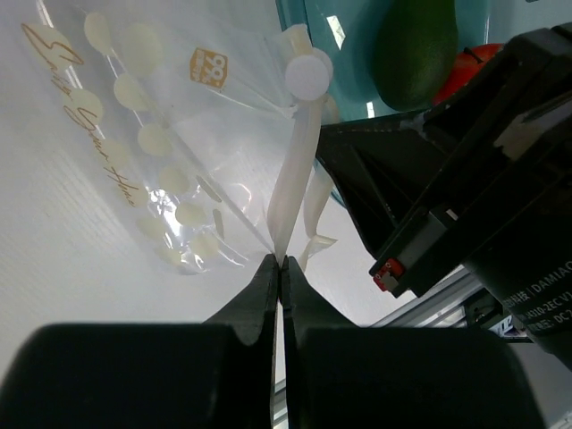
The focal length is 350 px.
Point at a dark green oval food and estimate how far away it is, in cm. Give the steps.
Location: (417, 36)
Edges: (374, 55), (455, 55)
Size in pixels = 455 − 374 = 81 px
Physical size ≈ 5.9 cm
Distance from the camera = focal length × physical size ÷ size in pixels = 350 × 5.9 ÷ 81 = 25.5 cm
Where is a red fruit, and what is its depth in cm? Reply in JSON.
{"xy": [471, 60], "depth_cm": 27.8}
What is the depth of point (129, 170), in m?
0.260
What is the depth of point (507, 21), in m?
0.312
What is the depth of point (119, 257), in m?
0.288
